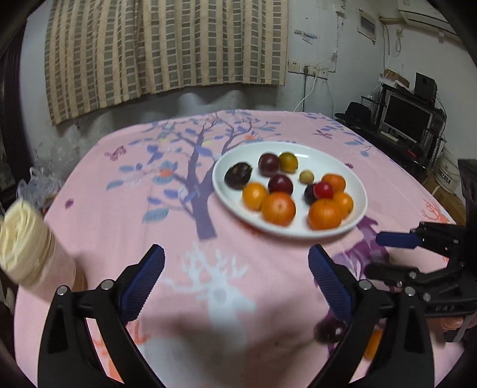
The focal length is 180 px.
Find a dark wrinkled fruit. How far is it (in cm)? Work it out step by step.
Location: (237, 177)
Edges: (229, 186), (247, 164)
Apparent span = sqrt((247 - 229)^2 + (186 - 164)^2) = 28 px
Real span: about 4.6 cm
Distance from the camera = focal length * real span / apparent span = 180 * 4.6 / 28 = 29.6 cm
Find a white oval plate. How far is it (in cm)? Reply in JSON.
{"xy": [312, 159], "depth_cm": 35.8}
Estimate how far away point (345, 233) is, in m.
0.225
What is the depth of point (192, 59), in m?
0.751
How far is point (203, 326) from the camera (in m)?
0.141
